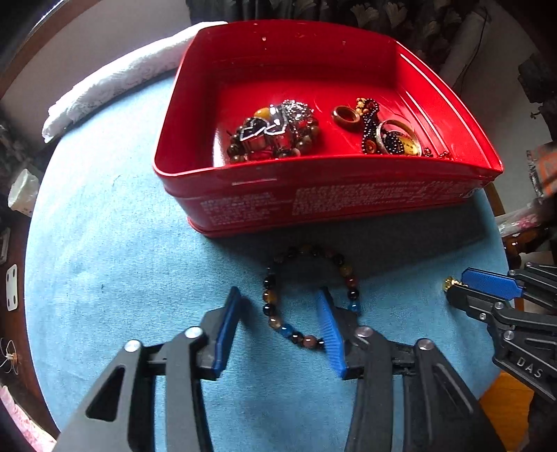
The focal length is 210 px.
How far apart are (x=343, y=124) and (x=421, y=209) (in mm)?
101

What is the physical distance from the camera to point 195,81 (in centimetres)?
13.5

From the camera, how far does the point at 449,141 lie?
15.5 cm

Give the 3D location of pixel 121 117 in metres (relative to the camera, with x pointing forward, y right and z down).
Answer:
(0.174, -0.187, -0.142)

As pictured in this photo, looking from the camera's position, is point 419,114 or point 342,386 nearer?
point 342,386

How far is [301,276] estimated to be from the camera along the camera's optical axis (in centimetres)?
12.8

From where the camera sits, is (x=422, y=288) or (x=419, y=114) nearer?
(x=422, y=288)

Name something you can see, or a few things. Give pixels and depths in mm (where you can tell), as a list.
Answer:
- white towel (118, 80)
- red tin (327, 195): 102 mm
- multicoloured bead bracelet (270, 299)
- gold brooch (451, 282): 120 mm

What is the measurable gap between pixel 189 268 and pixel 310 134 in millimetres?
132

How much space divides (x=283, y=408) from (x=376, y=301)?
9.2 cm

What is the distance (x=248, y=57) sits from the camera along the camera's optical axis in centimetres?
19.1

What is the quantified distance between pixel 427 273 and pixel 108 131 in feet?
1.14

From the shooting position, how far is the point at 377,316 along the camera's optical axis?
0.12 meters

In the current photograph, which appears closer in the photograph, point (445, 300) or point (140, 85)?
point (445, 300)

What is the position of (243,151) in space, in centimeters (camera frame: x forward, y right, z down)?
(14.5, -2.5, -6.1)

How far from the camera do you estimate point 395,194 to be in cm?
11.2

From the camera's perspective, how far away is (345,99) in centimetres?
19.0

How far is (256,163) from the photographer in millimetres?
72
